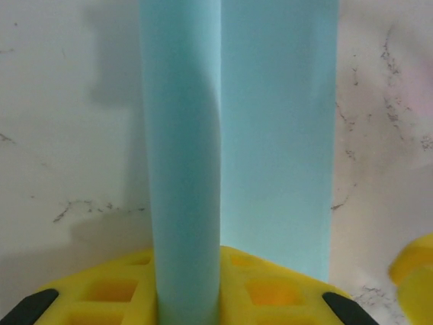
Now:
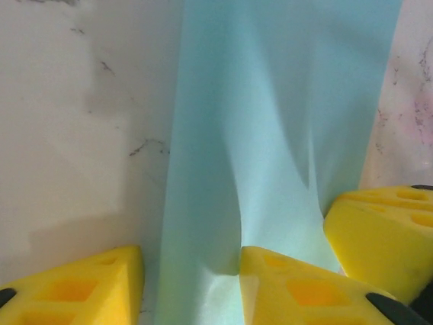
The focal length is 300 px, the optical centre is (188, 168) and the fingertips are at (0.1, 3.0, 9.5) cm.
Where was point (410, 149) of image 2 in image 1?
[387, 148]
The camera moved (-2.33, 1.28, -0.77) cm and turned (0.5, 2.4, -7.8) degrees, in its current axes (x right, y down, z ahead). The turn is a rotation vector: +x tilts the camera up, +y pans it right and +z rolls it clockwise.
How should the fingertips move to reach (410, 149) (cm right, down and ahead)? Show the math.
In image 1: (387, 148)
Lens distortion: small
Corrected for the turn = (387, 148) rotated by (-0.5, -2.4, 7.8) degrees = (370, 177)
Shift in x = 370 − 410 = -40 px
Pixels from centre = 370 − 188 = 182 px
Depth = (focal length × move right − pixels from centre × move ahead) / shift = (300 × (-2.33) − 182 × (-0.77)) / (-40) = (-699 − (-140.14)) / (-40) = -558.86 / (-40) = 14.0 cm
Right of the camera = (x − centre x) × depth / focal length = (410 − 188) × 14.0 / 300 = 10.4 cm
Down from the camera = (y − centre y) × depth / focal length = (149 − 168) × 14.0 / 300 = -0.9 cm
From the fingertips = (right, down, depth) − fingertips = (10.4, -0.9, 14.0) − (0.1, 3.0, 9.5) = (10.3, -3.9, 4.5) cm
Between the fingers? no
